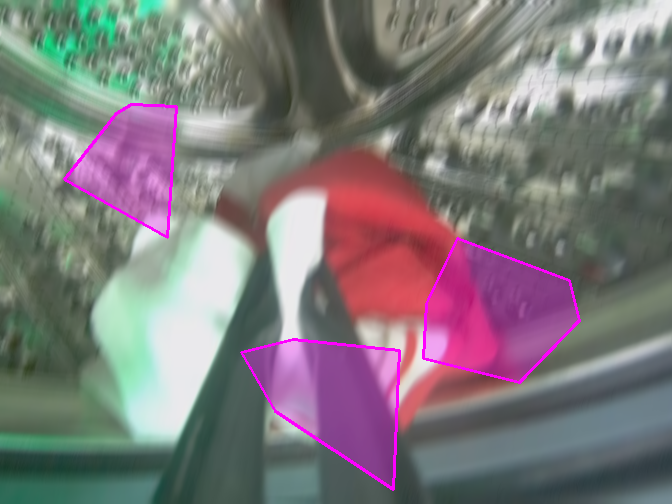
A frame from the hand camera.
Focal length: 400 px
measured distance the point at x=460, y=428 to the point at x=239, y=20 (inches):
12.4
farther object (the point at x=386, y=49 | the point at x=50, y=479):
point at x=386, y=49
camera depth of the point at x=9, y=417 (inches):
4.7
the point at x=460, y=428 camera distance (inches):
5.8
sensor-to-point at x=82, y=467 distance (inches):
4.9
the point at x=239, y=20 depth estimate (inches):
12.0
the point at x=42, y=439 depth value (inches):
4.8
